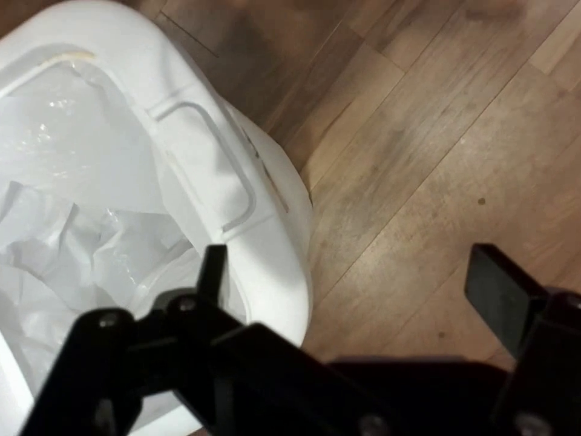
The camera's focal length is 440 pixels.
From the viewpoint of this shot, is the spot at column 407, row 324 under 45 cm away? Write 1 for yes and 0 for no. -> 0
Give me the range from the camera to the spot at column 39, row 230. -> The camera is 30.7 cm from the spot at column 39, row 230.
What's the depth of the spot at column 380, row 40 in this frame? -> It's about 80.5 cm away.
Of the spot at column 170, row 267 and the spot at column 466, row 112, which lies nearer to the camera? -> That would be the spot at column 170, row 267.
